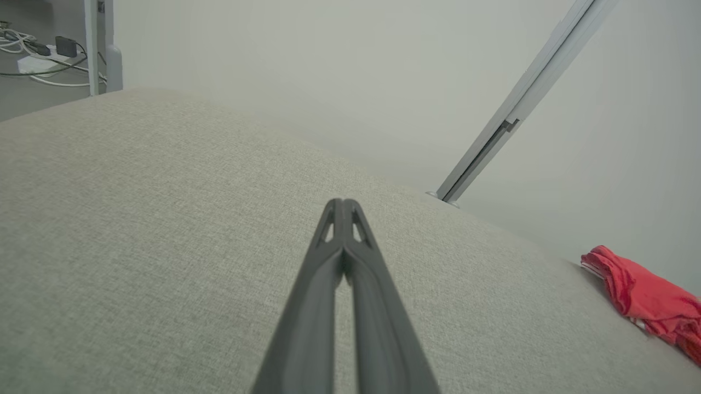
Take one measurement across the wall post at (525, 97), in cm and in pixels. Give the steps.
True size ≈ 7.1 cm
Edges: (513, 88), (536, 106)
Size in the image = √((536 − 513)² + (106 − 88)²) = 29 px
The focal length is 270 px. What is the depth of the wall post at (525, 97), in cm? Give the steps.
Distance = focal length × true size / size in the image = 270 × 7.1 / 29 = 66.1 cm
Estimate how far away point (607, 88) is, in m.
0.573
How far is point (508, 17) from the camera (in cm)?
54.5
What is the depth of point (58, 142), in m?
0.243
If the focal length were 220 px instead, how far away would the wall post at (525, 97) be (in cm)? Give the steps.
Distance = focal length × true size / size in the image = 220 × 7.1 / 29 = 53.9 cm
